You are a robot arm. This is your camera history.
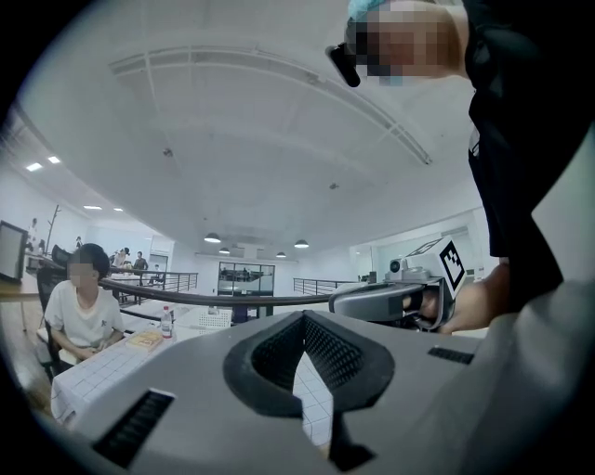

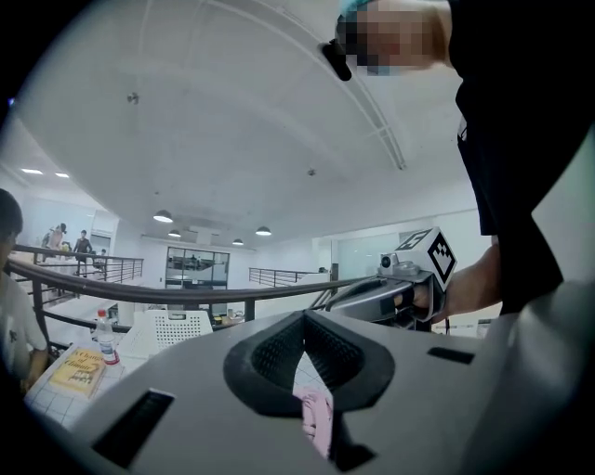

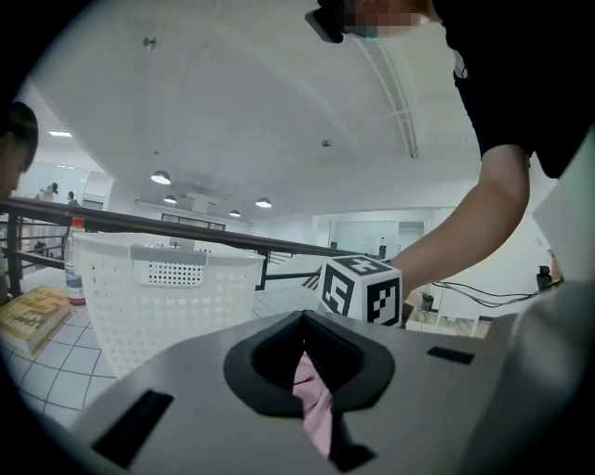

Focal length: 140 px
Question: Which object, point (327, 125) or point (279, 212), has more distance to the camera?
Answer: I think point (279, 212).

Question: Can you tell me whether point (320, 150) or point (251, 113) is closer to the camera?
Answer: Point (251, 113) is nearer.

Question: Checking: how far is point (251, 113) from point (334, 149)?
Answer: roughly 2.13 m

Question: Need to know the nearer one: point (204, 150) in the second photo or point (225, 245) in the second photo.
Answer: Point (204, 150) in the second photo.

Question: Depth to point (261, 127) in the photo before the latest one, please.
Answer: 2.17 m.

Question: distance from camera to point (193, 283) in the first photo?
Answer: That's 6.28 m.

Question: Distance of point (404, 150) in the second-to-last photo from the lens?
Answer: Roughly 2.15 m.

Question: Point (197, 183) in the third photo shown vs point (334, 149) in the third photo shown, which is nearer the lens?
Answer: Point (334, 149) in the third photo shown is closer.

